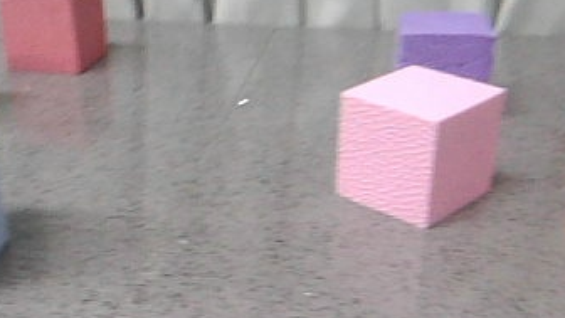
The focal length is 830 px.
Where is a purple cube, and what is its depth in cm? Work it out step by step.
Pixel: (444, 41)
Opposite edges: (400, 41), (493, 48)
Size in the image = sqrt((493 - 400)^2 + (48 - 41)^2) = 93 px
Real size ≈ 5.9 cm
Depth = focal length * real size / size in the image = 830 * 5.9 / 93 = 52.7 cm
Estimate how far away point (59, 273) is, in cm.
38.5
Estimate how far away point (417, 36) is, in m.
0.525
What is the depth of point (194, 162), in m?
0.496
